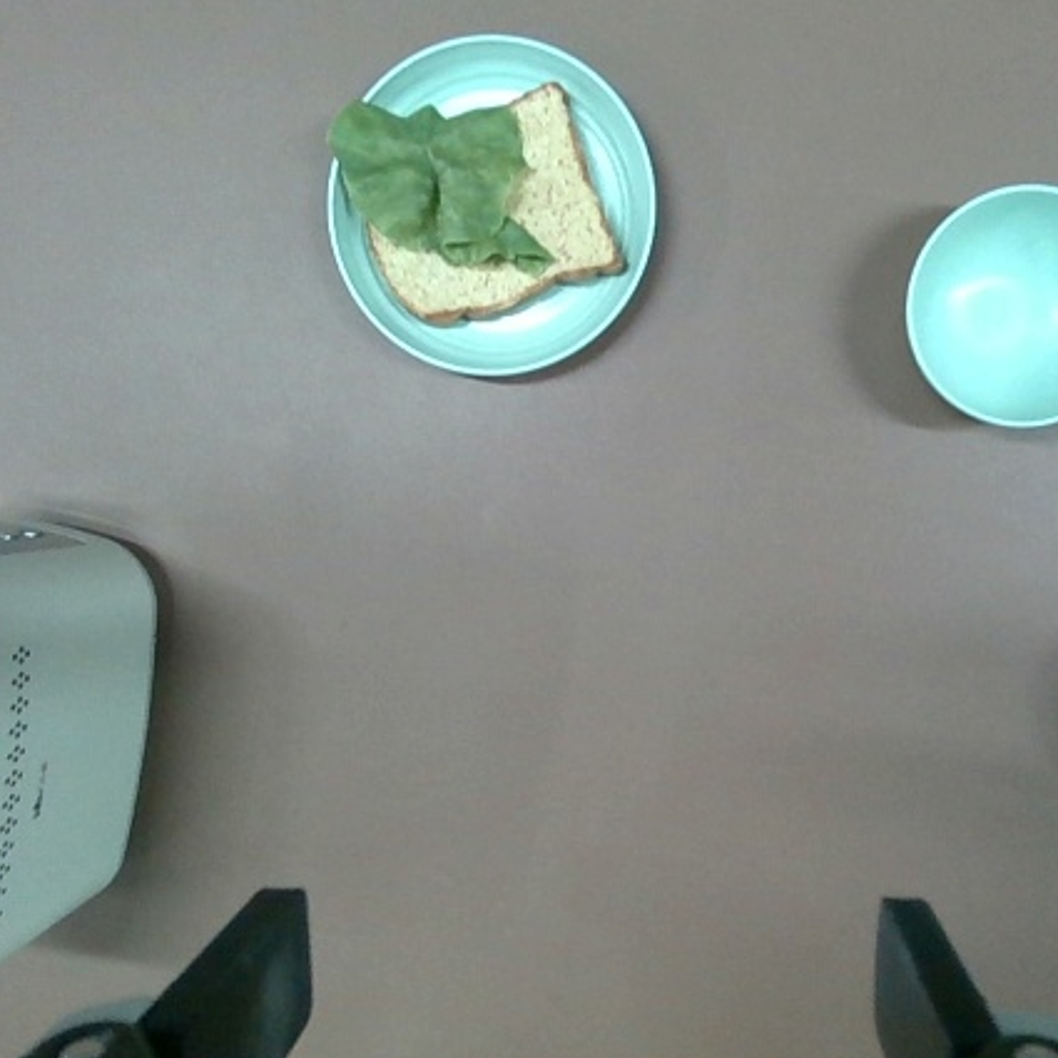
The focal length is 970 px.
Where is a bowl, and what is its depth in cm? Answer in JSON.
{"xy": [1026, 290], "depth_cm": 58.2}
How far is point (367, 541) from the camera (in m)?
0.627
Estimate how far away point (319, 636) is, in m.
0.635
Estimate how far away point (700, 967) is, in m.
0.649
